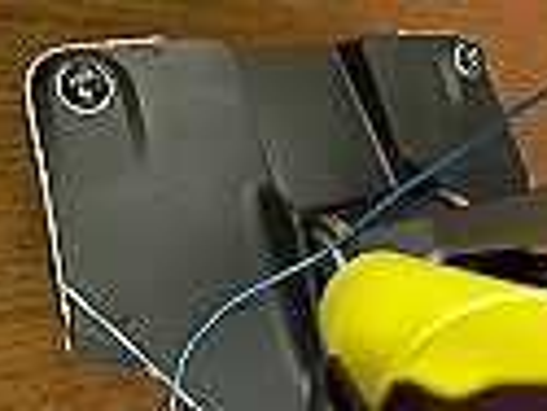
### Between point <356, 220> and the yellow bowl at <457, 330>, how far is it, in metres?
I get 0.308 m.

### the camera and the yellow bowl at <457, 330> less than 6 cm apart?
no

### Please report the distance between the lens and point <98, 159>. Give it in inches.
It's about 15.6 in away.

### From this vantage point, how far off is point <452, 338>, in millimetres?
Somewhere near 154 mm.

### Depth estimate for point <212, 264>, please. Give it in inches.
It's about 15.9 in away.

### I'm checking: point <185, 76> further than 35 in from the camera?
no

